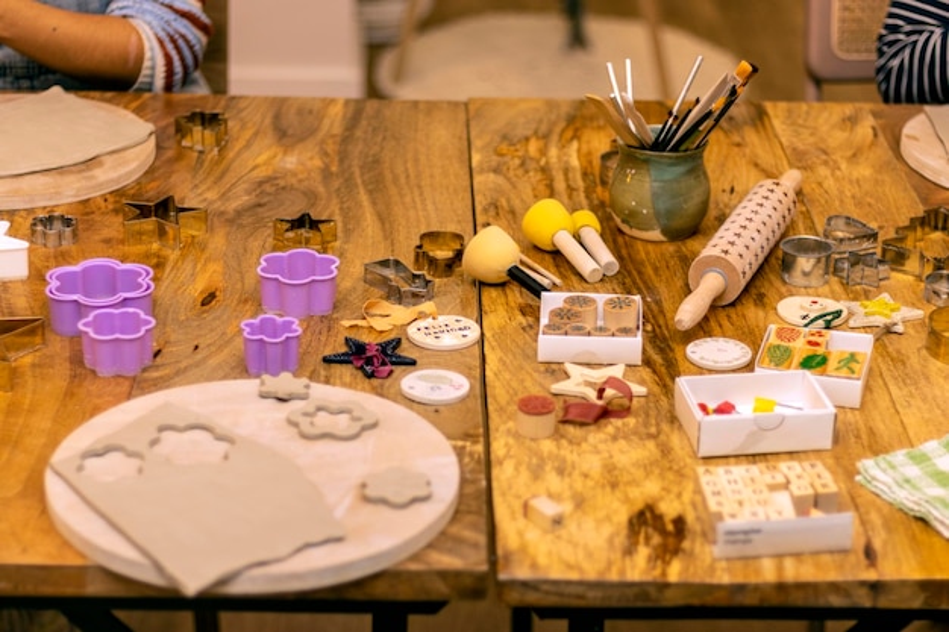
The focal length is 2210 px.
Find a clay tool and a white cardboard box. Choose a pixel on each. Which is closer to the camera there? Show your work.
Clay tool: pixel (739, 247), depth ≈ 176.4 cm
White cardboard box: pixel (755, 423), depth ≈ 153.2 cm
Depths: 153.2 < 176.4
Answer: white cardboard box
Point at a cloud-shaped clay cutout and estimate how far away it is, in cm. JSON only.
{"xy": [332, 420], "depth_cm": 152.9}
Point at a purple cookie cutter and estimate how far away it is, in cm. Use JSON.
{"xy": [96, 291], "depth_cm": 171.7}
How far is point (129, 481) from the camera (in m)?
1.443
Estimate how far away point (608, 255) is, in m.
1.799
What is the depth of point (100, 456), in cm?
148.0
